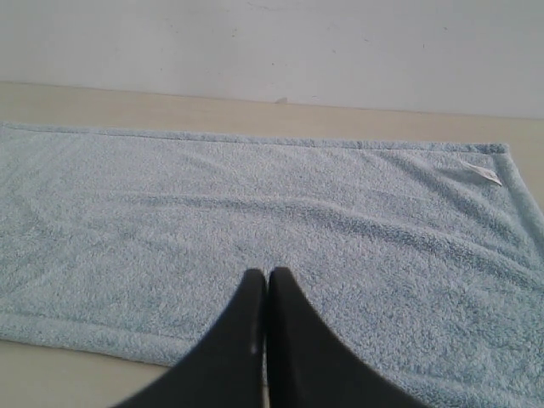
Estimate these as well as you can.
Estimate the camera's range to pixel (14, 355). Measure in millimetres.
315

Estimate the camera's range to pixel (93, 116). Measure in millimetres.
686

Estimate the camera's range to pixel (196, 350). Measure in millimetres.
76

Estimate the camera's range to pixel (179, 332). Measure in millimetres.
323

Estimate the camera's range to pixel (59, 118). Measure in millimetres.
685

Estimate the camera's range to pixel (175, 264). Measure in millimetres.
384

